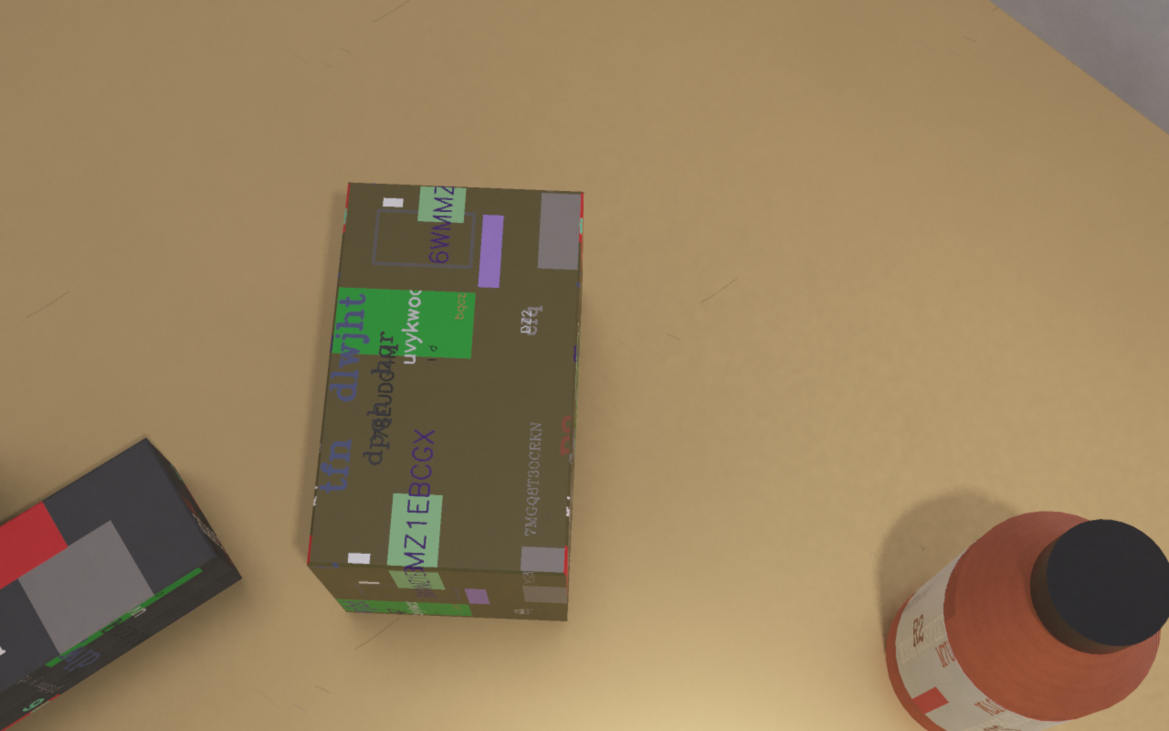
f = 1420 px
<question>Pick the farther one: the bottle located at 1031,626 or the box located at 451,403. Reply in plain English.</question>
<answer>Checking the bottle located at 1031,626 against the box located at 451,403, the farther from the camera turns out to be the box.</answer>
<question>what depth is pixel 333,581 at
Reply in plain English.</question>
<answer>The depth at pixel 333,581 is 40.7 centimetres.</answer>
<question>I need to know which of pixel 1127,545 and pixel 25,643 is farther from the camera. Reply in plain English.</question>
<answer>Of pixel 1127,545 and pixel 25,643, the one farther from the camera is pixel 25,643.</answer>
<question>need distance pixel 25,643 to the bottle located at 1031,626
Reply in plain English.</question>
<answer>A string stretched from pixel 25,643 to the bottle located at 1031,626 would measure 28.1 centimetres.</answer>
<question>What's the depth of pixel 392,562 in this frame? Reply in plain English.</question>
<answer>In this image, the depth of pixel 392,562 is roughly 38.6 centimetres.</answer>
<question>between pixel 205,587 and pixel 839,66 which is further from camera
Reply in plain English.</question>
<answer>Between pixel 205,587 and pixel 839,66, the more distant from the lens is pixel 839,66.</answer>
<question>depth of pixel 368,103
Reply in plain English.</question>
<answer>Relative to the camera, pixel 368,103 sits at a depth of 51.8 centimetres.</answer>
